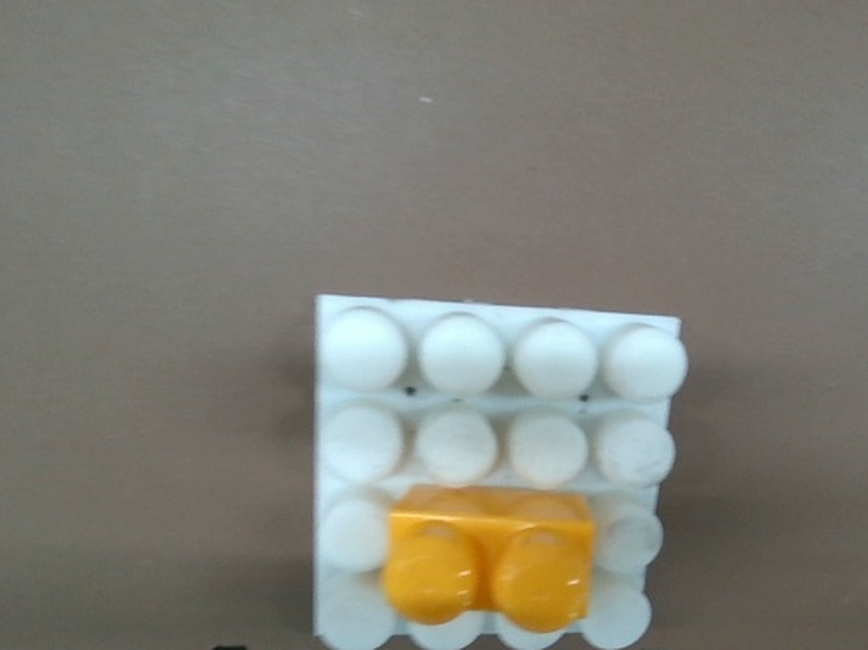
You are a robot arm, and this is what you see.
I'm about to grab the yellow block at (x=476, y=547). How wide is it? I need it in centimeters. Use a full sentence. The true width of the yellow block at (x=476, y=547) is 4.2 cm.
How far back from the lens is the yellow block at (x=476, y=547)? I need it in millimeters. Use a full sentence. In camera coordinates, the yellow block at (x=476, y=547) has a depth of 200 mm.
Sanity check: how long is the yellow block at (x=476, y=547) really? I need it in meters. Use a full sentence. The overall length of the yellow block at (x=476, y=547) works out to 0.060 m.
